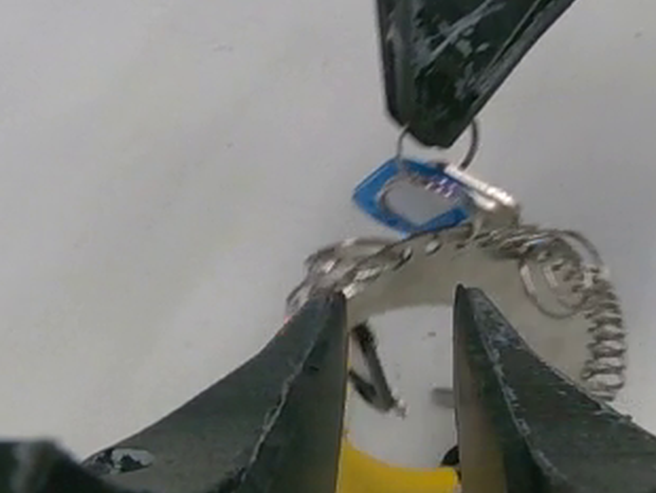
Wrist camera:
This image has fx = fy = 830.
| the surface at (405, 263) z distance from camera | 18 centimetres. |
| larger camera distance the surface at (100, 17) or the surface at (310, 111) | The surface at (100, 17). |
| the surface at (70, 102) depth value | 50 centimetres. |
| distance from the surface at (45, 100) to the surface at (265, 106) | 14 centimetres. |
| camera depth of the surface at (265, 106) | 46 centimetres. |
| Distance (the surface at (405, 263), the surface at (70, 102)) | 37 centimetres. |
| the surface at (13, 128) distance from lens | 50 centimetres. |
